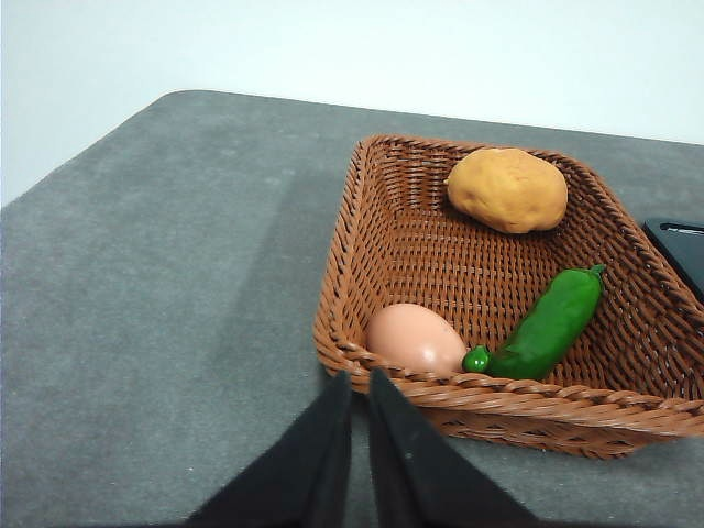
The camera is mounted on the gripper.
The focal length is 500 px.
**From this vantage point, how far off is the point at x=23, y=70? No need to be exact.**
68 centimetres

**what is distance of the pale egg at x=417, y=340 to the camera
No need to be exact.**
24 centimetres

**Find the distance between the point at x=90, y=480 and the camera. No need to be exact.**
21 centimetres

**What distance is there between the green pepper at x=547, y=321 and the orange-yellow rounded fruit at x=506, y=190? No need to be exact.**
13 centimetres

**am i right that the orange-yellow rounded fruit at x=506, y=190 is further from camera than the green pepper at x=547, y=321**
yes

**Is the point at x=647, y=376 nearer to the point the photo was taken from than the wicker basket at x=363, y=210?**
yes

